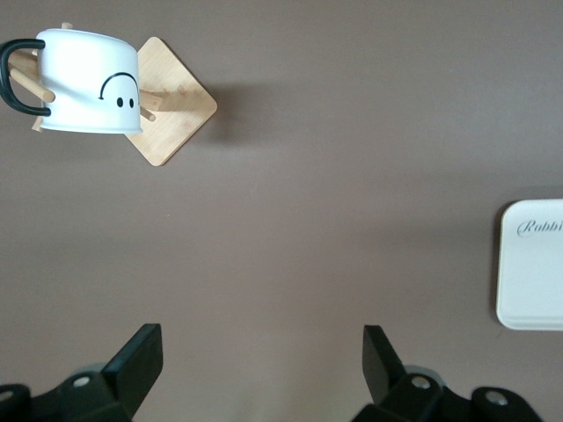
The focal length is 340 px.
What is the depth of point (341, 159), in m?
0.570
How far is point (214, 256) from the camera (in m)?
0.632
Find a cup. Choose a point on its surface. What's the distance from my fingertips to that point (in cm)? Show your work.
Where the fingertips would meet: pixel (262, 343), depth ≈ 16.4 cm
Cup: pixel (89, 68), depth ≈ 30.1 cm
Forward = object depth - fingertip depth = 30.1 - 16.4 = 13.7 cm
Right of the fingertips ≈ -16.3 cm
Down from the fingertips ≈ -19.3 cm
Total distance = √(forward² + right² + down²) = √(13.7² + (-16.3)² + (-19.3)²) = 28.7 cm
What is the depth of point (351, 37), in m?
0.534
